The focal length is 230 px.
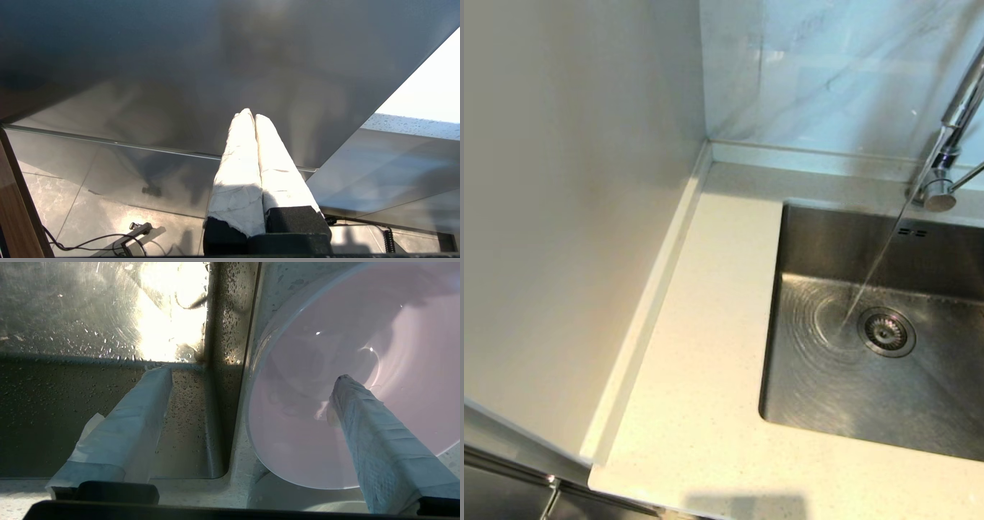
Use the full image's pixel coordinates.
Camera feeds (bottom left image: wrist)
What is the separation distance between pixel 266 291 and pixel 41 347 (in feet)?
1.25

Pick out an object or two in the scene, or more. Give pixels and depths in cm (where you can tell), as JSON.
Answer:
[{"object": "pale pink bowl", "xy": [306, 434]}, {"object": "counter strip", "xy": [237, 468], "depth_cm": 20.1}]

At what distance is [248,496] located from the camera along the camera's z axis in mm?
217

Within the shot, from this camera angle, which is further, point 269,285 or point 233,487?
point 233,487

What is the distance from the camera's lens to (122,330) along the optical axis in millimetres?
348

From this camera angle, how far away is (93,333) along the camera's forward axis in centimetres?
34.7

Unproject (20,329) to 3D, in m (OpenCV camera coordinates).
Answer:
(-0.307, -0.091, 0.335)

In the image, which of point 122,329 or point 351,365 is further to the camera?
point 122,329

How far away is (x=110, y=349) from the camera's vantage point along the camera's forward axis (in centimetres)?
36.0

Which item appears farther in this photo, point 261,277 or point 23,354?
point 23,354

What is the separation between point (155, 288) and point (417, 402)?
325 millimetres

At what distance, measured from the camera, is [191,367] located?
0.38 meters

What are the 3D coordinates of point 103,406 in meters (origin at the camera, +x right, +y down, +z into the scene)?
(-0.162, 0.019, 0.294)

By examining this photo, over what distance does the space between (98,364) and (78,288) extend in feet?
0.36

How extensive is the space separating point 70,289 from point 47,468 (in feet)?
0.79

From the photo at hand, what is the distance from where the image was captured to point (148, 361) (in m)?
0.37

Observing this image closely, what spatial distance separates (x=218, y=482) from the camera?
0.22 metres

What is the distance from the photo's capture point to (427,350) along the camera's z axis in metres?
0.14
